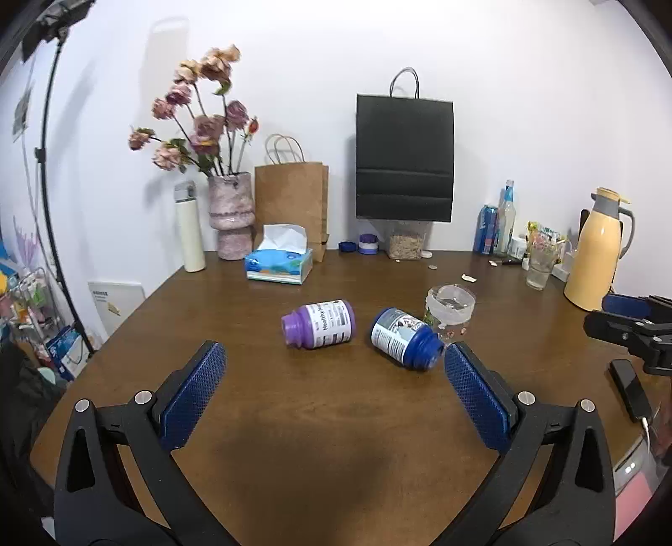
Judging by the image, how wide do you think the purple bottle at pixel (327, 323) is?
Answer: 2.4 inches
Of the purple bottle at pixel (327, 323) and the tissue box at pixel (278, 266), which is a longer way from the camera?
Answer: the tissue box
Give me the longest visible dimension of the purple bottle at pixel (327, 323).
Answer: 4.0 inches
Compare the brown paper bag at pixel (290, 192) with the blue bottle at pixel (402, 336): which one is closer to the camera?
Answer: the blue bottle
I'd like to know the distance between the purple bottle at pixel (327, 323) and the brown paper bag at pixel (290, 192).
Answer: 16.9 inches
